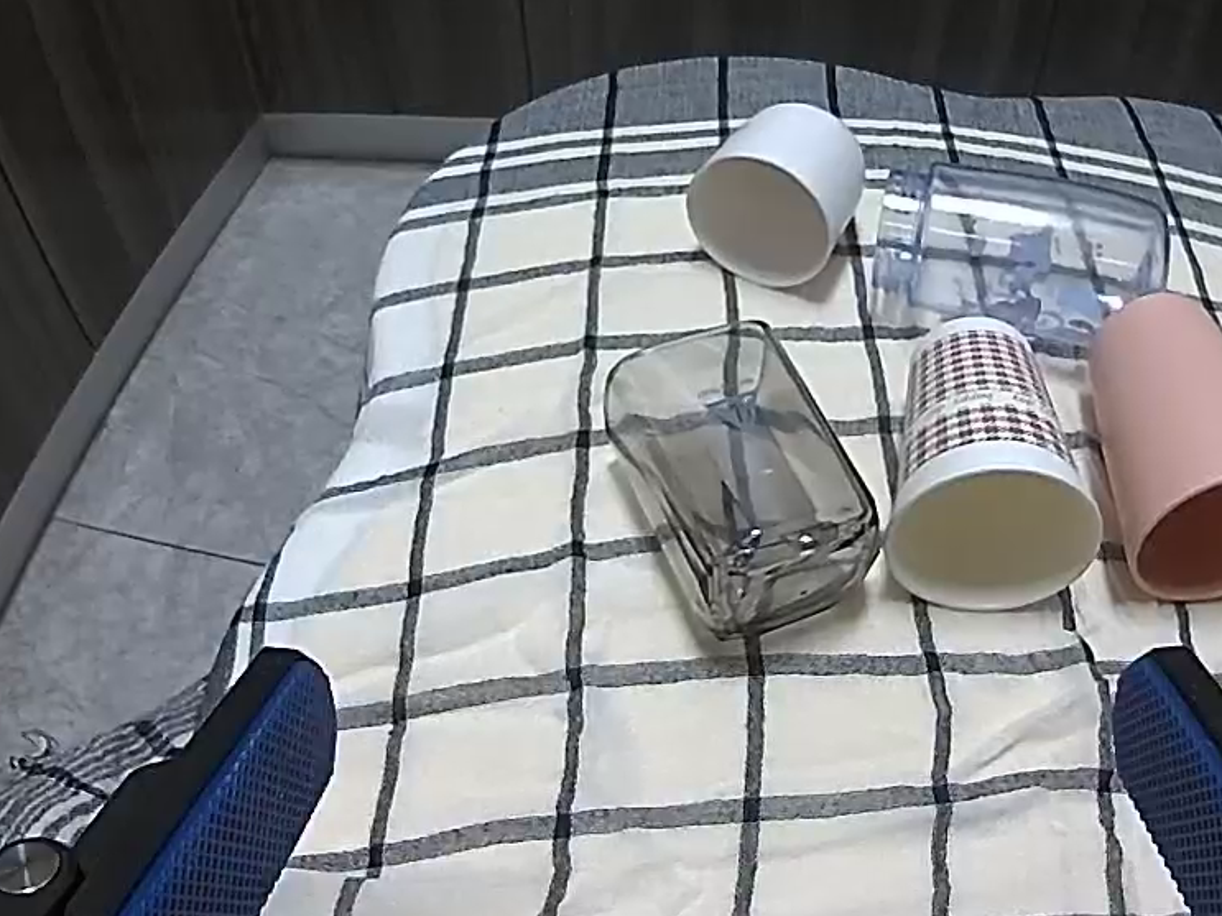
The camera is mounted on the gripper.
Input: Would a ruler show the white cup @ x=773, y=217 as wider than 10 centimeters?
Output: No.
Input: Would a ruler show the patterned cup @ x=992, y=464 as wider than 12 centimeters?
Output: No.
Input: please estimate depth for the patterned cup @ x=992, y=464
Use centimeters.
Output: Depth: 31.1 centimeters.
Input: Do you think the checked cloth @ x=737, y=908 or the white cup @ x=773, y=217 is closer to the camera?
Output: The checked cloth is closer.
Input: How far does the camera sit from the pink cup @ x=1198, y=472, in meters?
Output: 0.313 meters, roughly.
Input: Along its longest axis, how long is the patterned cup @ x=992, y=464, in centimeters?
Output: It's about 10.2 centimeters long.
